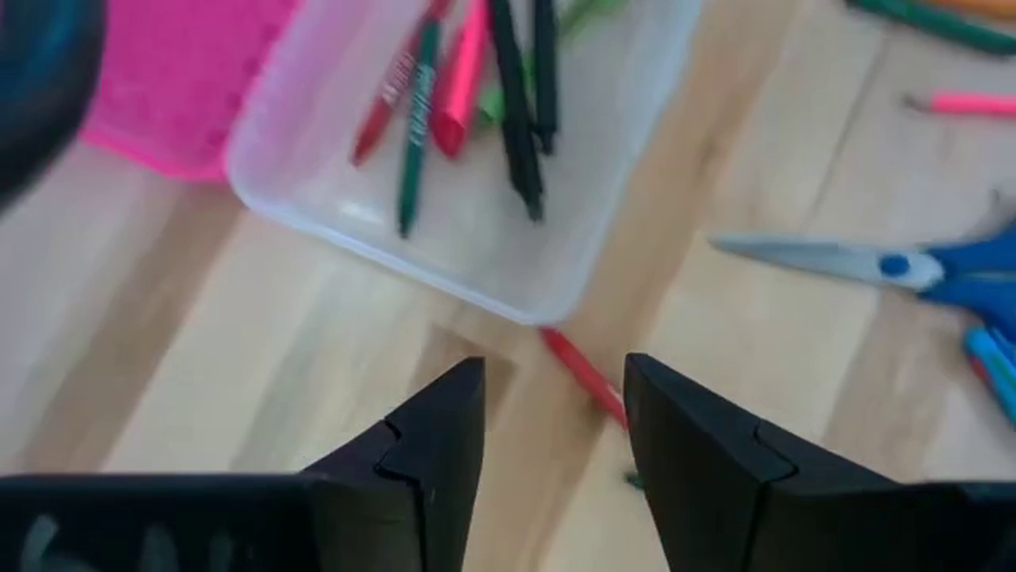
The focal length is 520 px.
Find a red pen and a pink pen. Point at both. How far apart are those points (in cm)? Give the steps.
Red pen: pixel (397, 81), depth ≈ 21.0 cm
Pink pen: pixel (464, 70), depth ≈ 20.7 cm
Difference across the image ≈ 2.8 cm
Depth difference = 21.0 - 20.7 = 0.3 cm
Straight-line distance = sqrt(difference across the image^2 + depth difference^2) = sqrt(2.8^2 + 0.3^2) = 2.8 cm
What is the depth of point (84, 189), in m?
0.21
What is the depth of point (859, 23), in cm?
23.7
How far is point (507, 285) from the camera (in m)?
0.21
